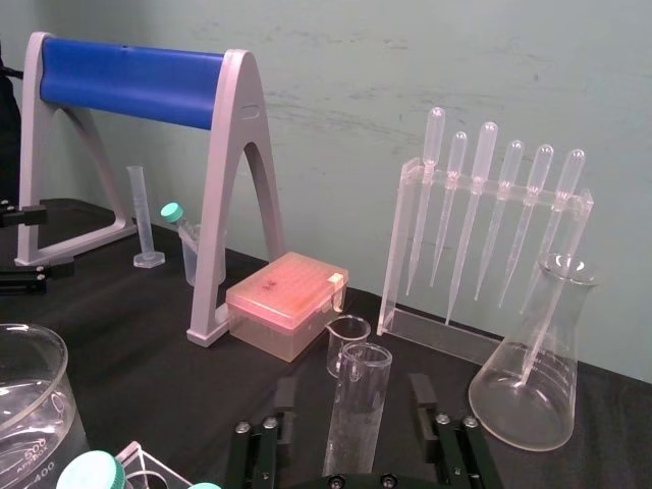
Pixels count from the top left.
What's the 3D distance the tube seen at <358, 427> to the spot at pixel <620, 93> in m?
0.602
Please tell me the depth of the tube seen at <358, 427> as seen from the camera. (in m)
0.146
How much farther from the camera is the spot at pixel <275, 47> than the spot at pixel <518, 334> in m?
0.409
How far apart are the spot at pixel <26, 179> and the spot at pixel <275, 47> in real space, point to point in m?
0.467
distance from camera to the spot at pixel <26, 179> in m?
0.473
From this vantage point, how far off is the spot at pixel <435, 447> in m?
0.147
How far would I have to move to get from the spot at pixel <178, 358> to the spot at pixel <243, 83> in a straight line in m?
0.267
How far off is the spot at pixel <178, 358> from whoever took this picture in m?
0.391
